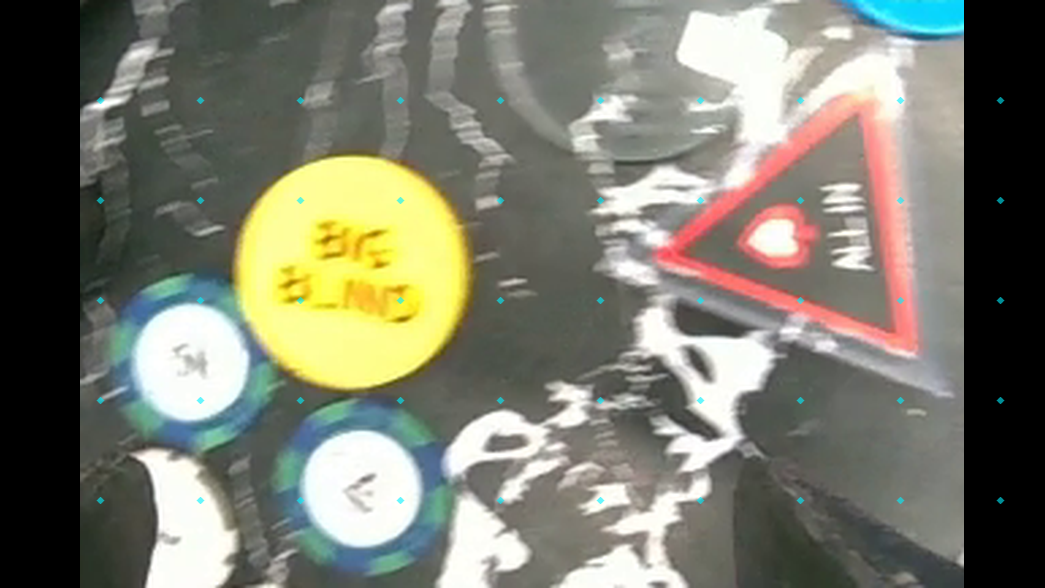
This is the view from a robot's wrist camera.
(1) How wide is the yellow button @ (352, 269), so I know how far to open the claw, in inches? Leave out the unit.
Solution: 2.0
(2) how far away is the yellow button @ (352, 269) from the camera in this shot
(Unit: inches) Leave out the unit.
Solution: 10.1
